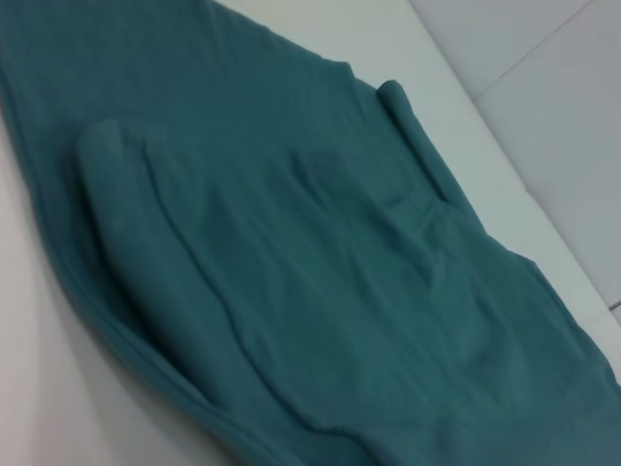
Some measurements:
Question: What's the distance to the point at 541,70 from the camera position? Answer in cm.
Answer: 104.0

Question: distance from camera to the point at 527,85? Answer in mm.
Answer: 1048

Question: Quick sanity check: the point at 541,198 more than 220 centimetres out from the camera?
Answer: no

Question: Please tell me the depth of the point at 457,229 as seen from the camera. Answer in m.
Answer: 0.597

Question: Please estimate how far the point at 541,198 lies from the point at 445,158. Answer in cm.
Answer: 31.3

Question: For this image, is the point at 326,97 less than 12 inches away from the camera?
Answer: no

